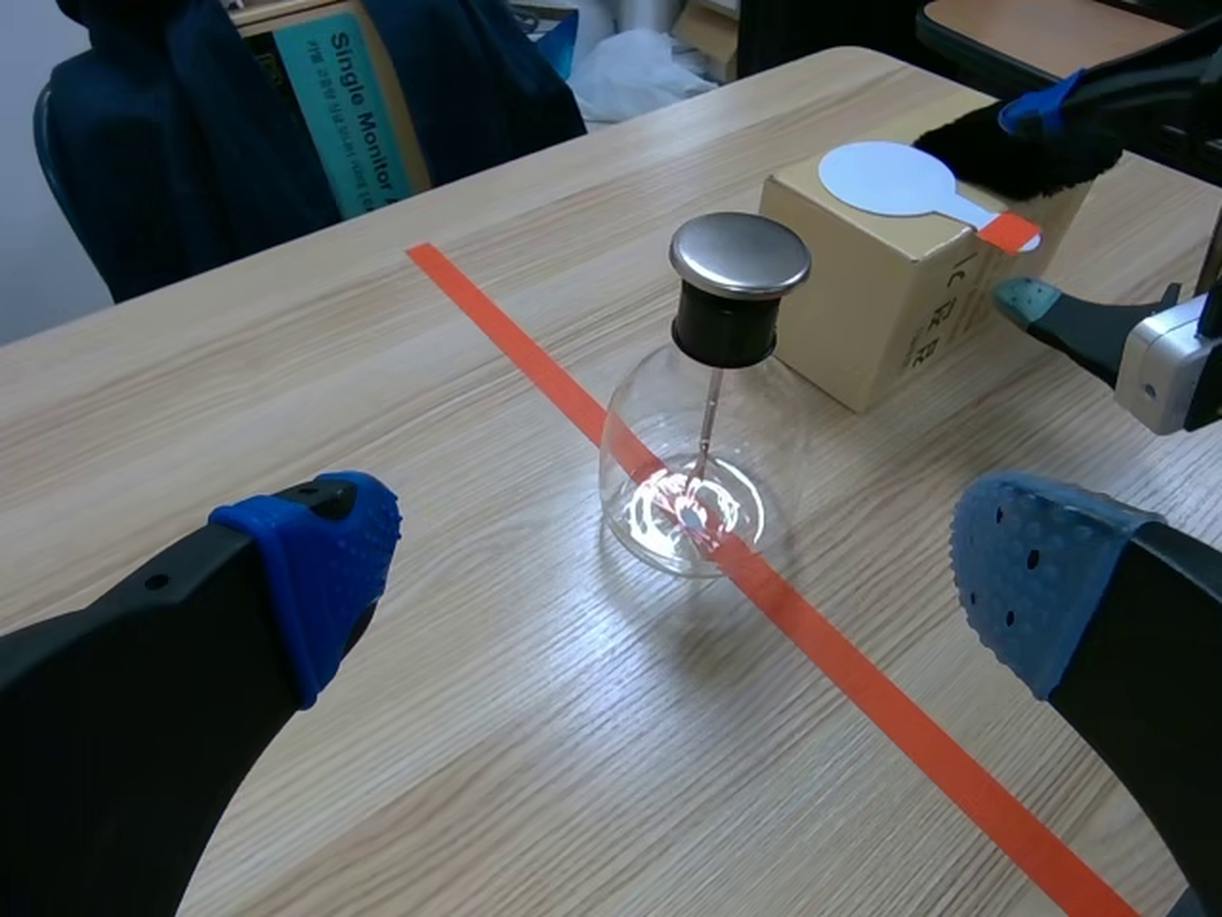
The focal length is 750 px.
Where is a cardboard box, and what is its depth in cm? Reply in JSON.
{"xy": [319, 48], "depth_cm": 54.3}
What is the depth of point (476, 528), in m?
0.372
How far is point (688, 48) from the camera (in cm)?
228.2
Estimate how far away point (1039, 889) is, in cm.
27.0
